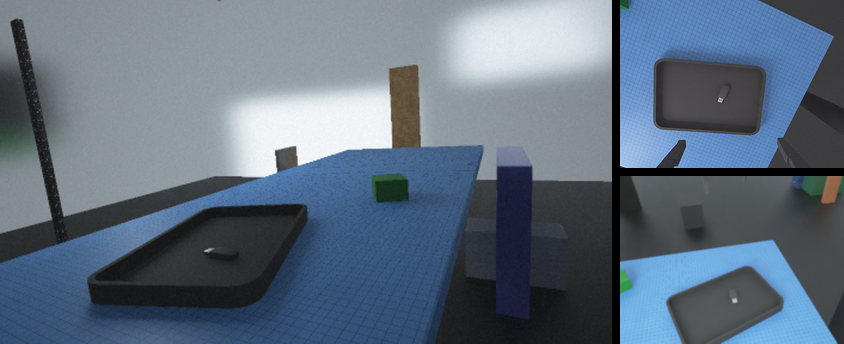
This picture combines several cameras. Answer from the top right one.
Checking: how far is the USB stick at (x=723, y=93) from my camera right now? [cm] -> I'd say 45.4 cm.
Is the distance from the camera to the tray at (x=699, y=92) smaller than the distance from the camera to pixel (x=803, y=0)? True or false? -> True
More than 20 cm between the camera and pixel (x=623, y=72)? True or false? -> True
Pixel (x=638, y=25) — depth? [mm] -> Approximately 429 mm.
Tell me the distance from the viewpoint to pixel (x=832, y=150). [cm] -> That's 142.2 cm.
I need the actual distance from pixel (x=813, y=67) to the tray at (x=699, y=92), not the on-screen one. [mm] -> It's about 310 mm.
